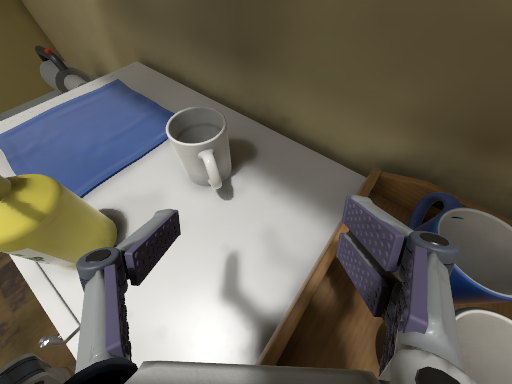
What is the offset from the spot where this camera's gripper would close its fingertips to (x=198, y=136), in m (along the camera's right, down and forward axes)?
(-0.096, -0.114, 0.201)

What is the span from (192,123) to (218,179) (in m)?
0.11

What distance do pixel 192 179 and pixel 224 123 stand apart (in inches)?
4.13

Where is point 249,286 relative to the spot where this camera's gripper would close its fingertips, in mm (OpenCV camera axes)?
(-10, 93, 121)

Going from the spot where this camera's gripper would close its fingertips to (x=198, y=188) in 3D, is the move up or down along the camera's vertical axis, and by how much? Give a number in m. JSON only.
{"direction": "up", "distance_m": 0.029}

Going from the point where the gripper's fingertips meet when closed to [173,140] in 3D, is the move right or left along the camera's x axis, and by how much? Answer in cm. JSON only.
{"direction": "left", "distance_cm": 10.5}

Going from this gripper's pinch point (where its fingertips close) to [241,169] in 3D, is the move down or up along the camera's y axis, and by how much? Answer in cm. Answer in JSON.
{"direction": "up", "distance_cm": 6.2}

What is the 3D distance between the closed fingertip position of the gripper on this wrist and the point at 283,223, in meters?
0.17

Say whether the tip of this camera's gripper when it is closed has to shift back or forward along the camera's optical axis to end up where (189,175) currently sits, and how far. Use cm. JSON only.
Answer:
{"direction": "forward", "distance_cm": 18.5}

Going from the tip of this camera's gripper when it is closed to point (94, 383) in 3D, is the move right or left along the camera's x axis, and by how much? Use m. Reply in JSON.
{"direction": "left", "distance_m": 0.036}

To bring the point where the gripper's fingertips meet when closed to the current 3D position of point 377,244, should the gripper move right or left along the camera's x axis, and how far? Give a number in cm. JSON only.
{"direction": "right", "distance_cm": 5.4}

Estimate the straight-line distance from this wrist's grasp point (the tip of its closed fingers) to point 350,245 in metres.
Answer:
0.06

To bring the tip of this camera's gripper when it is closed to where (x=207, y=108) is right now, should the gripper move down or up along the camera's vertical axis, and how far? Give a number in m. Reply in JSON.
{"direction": "up", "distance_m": 0.143}

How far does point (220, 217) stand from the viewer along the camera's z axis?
30.0cm

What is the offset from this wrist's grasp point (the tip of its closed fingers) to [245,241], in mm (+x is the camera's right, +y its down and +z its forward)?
(-17, 45, 152)

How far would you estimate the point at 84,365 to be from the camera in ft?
0.16

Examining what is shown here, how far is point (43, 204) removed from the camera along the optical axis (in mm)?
186

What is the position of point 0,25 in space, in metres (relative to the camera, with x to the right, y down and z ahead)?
(-1.034, -0.674, 0.818)

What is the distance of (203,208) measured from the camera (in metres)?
0.31
